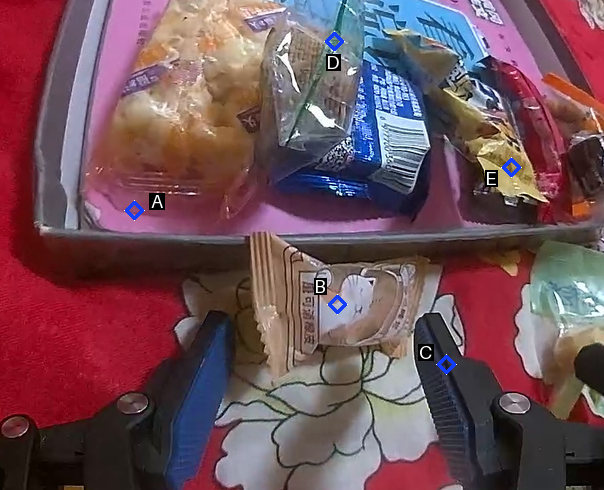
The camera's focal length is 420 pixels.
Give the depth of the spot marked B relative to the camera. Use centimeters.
10.8 cm
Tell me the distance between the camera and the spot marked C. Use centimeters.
9.3 cm
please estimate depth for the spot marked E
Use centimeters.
14.2 cm
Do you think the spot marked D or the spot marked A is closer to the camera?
the spot marked D
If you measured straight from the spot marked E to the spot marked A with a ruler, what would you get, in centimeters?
13.3 cm
